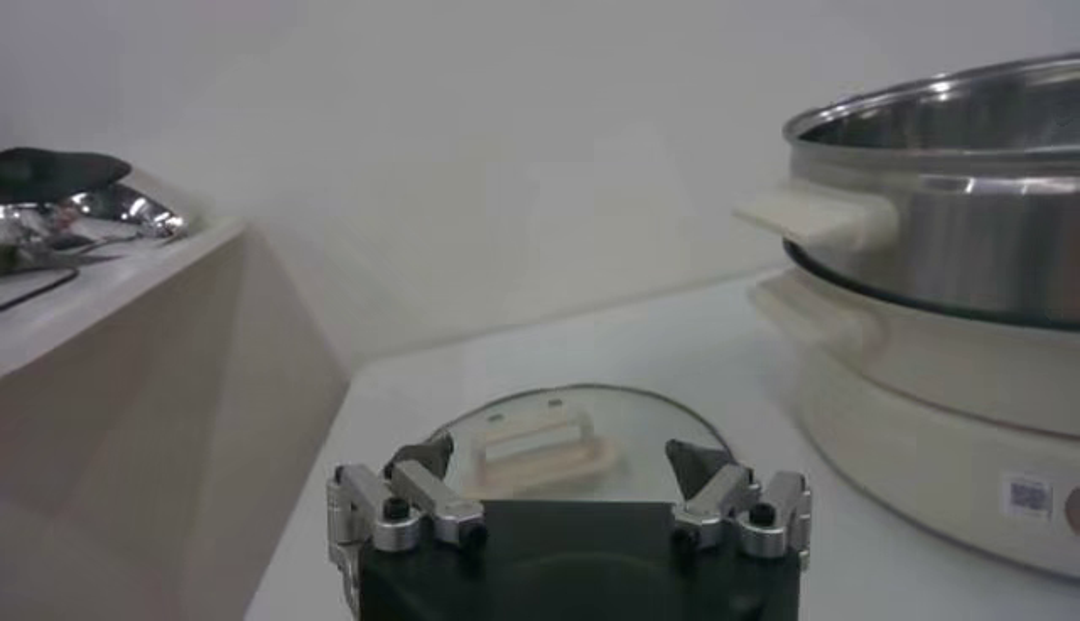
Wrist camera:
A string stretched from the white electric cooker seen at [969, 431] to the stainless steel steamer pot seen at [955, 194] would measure twelve centimetres.
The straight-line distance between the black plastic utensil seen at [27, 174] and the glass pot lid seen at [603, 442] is fifty-eight centimetres.
